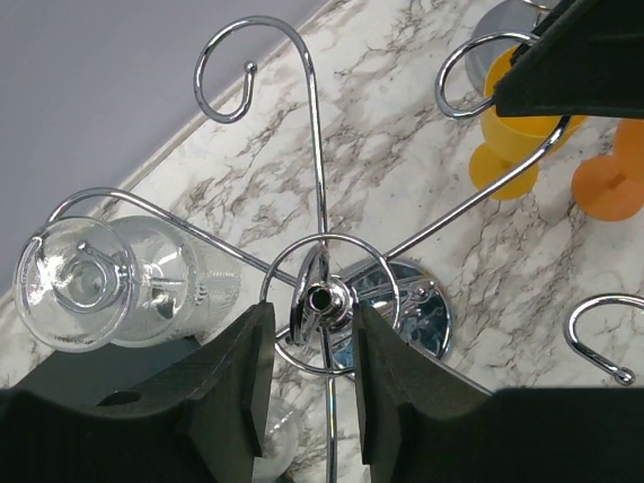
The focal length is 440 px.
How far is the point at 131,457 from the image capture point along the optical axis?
0.051 meters

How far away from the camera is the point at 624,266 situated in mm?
448

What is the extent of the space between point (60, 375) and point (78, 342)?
0.394m

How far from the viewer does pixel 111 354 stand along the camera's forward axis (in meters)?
0.493

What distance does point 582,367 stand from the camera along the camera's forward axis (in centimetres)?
43.3

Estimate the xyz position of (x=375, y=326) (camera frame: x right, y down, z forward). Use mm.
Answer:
(14, 23, 117)

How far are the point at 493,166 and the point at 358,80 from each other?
201 mm

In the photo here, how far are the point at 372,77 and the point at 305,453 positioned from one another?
1.481 feet

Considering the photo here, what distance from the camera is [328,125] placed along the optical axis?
55.6 centimetres

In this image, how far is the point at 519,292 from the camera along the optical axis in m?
0.463

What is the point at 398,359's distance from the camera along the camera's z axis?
93 millimetres

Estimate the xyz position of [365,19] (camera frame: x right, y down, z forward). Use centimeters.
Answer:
(5.8, -28.9, 58.3)

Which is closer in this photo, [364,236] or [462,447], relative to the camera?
[462,447]

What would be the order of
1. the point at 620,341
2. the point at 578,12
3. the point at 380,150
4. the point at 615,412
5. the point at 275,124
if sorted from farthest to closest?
1. the point at 275,124
2. the point at 380,150
3. the point at 620,341
4. the point at 578,12
5. the point at 615,412

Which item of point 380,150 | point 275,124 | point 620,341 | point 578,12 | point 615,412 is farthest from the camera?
point 275,124

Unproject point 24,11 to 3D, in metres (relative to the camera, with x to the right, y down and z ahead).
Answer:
(-0.255, -0.197, 0.390)

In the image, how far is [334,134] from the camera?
552 millimetres

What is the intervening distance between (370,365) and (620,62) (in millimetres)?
121

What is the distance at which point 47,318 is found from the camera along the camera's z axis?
0.181 meters

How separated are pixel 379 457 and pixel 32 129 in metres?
0.521

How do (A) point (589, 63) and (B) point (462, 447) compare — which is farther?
(A) point (589, 63)

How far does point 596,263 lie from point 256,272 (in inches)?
14.72
